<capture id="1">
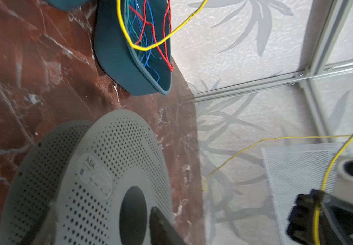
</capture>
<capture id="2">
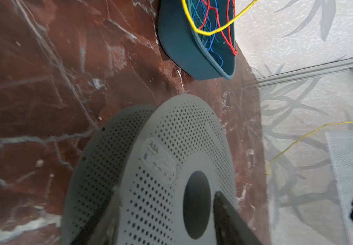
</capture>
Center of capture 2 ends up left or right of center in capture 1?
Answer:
left
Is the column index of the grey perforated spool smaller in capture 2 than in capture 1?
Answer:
no
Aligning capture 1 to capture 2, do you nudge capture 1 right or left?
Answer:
right
